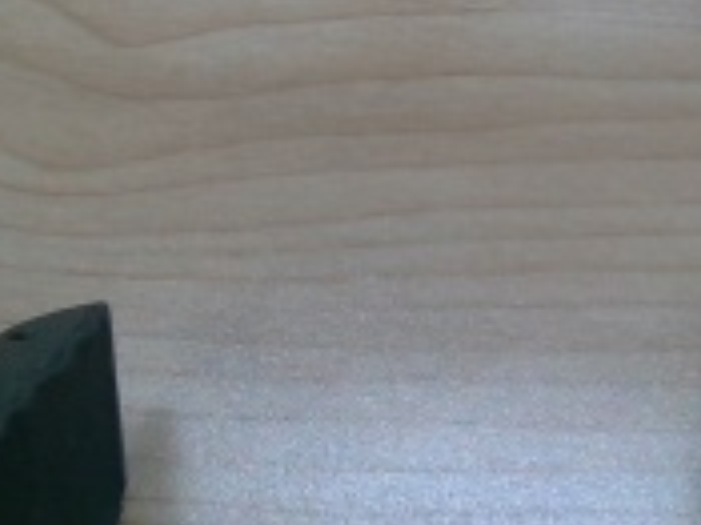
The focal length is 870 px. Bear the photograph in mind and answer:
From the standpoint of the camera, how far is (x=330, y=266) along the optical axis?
4.70 inches

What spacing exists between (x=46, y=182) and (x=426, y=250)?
0.06 m

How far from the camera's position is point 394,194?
12.5 centimetres

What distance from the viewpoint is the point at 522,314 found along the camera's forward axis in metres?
0.12

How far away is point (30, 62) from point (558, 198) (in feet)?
0.28

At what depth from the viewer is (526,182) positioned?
12.5cm

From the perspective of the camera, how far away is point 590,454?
10.4 centimetres

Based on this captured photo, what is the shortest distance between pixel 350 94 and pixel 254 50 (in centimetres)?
1.8

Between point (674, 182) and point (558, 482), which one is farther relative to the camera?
point (674, 182)

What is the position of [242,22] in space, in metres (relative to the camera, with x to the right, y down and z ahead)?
(-0.017, -0.039, 0.143)

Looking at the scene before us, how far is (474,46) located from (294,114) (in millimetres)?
31

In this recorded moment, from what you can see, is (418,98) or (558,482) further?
(418,98)

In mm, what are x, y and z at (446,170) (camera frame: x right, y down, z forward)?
(14, -13, 127)

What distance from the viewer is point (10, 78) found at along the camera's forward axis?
0.14m

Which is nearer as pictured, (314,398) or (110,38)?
(314,398)

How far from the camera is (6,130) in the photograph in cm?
13.3

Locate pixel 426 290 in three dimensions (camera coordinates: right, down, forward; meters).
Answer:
(0.010, 0.004, 0.117)

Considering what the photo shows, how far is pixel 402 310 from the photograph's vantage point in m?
0.12

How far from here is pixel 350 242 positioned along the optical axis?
4.76 inches
